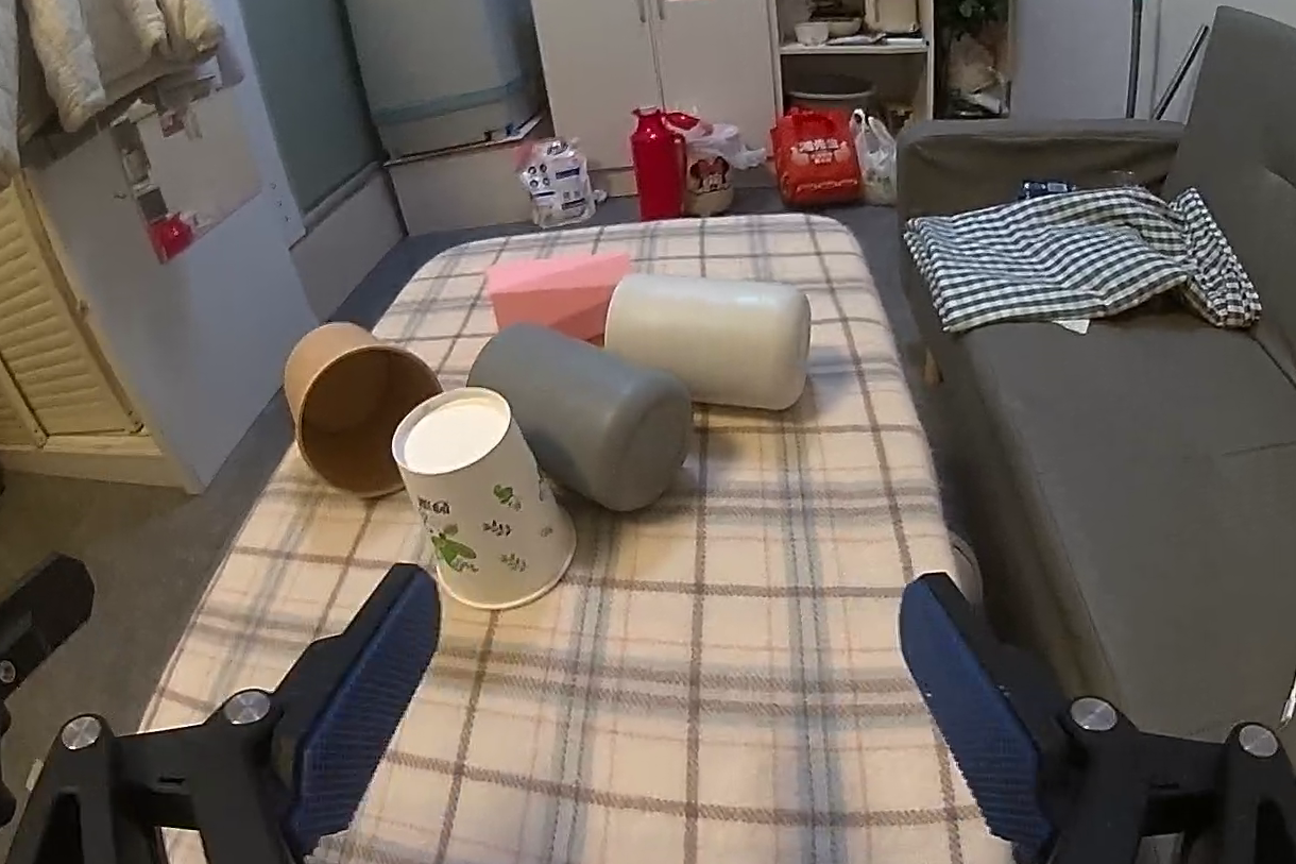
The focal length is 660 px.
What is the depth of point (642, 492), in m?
0.306
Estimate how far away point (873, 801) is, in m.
0.196
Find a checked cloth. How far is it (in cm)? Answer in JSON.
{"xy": [669, 807], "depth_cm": 20.6}
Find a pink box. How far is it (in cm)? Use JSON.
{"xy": [563, 293], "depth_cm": 41.2}
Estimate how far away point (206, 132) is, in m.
1.128
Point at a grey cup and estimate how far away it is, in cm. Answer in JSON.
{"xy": [604, 423], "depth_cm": 28.8}
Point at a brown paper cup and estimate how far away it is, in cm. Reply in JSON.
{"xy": [351, 389], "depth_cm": 38.9}
